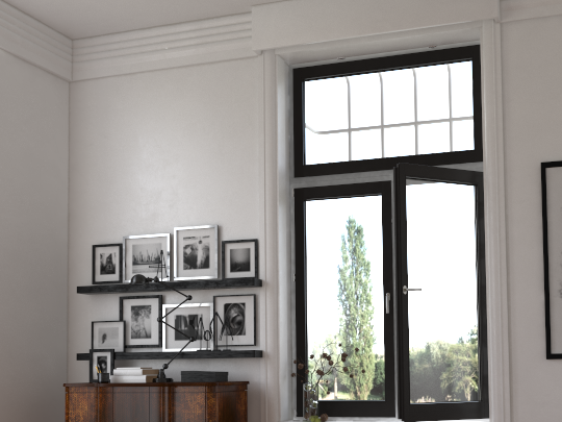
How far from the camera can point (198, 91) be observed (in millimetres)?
7313

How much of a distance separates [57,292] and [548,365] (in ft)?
12.5

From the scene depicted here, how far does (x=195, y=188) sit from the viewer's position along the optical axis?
23.6 feet

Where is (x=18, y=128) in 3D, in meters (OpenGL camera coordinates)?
(-1.97, 0.61, -7.10)

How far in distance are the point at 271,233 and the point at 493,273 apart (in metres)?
1.68

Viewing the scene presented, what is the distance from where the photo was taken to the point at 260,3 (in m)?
7.05

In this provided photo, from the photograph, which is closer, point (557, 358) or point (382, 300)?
point (557, 358)

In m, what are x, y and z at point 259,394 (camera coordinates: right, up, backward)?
(-0.16, -1.35, -6.74)

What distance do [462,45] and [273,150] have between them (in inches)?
62.4

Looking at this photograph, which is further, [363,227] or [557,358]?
[363,227]

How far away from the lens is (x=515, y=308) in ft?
20.2

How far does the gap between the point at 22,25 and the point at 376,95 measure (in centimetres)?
271

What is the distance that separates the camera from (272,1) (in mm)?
7010

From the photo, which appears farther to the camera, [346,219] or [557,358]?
[346,219]

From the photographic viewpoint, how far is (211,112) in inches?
285

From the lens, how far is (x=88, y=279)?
7.43 meters

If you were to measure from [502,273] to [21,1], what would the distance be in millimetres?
3996

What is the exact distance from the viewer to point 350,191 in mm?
6995

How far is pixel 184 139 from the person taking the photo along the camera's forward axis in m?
7.30

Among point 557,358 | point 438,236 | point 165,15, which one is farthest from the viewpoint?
point 165,15

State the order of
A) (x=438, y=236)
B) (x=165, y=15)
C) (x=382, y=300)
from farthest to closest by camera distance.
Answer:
(x=165, y=15)
(x=382, y=300)
(x=438, y=236)

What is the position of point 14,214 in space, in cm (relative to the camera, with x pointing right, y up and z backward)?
(-198, -3, -695)

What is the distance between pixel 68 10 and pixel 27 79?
0.61 metres
